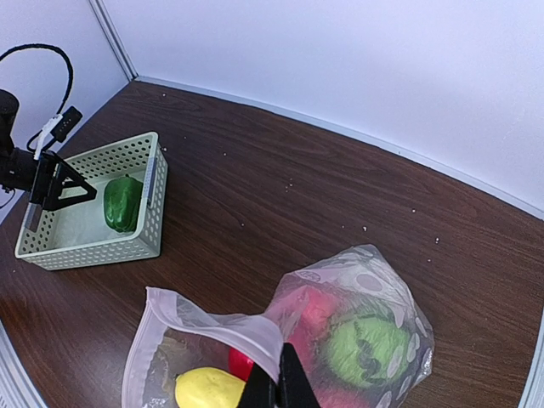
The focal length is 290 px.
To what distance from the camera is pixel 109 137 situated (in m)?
0.614

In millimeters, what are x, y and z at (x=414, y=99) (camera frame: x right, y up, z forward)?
(219, 162, 402)

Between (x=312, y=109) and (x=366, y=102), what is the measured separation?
119mm

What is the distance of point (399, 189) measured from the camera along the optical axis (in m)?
0.433

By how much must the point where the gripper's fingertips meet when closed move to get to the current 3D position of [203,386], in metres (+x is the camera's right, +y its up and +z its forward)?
(-0.053, -0.075, 0.079)

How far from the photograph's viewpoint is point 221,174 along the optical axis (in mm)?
494

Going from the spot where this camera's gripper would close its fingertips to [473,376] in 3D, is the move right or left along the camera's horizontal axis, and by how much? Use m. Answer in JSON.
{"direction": "right", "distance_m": 0.255}

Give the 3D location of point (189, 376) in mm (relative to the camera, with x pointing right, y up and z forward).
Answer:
(-62, -126, 176)

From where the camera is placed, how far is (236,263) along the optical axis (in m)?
0.402

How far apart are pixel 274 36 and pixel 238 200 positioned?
0.293 meters

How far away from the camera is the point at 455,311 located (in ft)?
1.045

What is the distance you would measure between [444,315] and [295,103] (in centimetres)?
46.0

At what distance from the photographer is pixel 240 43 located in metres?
0.501

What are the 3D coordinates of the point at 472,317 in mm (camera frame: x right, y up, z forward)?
(267, -157, 308)

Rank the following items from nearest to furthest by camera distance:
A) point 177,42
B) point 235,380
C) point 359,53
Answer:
1. point 235,380
2. point 359,53
3. point 177,42

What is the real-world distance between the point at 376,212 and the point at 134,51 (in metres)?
0.771

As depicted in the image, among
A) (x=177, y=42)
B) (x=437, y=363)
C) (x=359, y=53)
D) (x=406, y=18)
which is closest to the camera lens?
(x=437, y=363)

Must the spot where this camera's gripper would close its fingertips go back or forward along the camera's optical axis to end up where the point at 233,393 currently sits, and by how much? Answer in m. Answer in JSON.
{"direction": "forward", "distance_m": 0.078}

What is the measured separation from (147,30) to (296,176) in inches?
21.53

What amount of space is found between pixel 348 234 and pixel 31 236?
561 mm

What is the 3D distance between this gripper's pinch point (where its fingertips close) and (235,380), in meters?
0.121

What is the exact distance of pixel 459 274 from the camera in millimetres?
345

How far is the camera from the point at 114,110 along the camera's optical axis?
0.676 metres

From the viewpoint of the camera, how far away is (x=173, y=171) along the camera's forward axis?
516 mm

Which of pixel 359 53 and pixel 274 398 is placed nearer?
pixel 274 398

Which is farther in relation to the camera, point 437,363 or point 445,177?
point 445,177

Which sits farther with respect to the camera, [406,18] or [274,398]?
[406,18]
